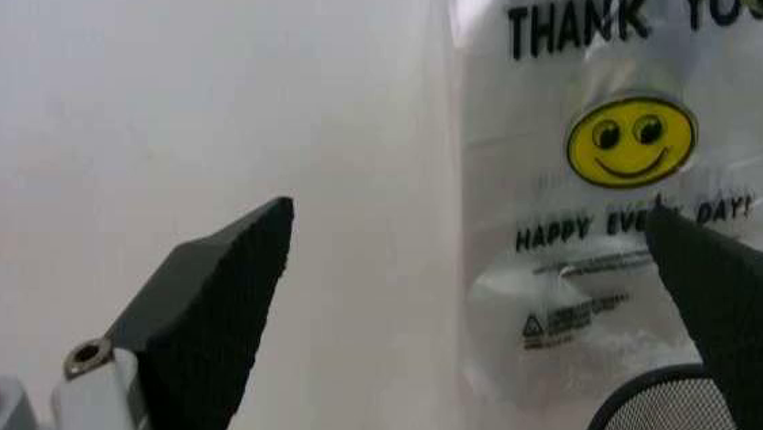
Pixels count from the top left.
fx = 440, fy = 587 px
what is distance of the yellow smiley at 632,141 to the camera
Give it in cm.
38.5 centimeters
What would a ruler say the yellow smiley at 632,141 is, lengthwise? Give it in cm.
11.4 centimeters
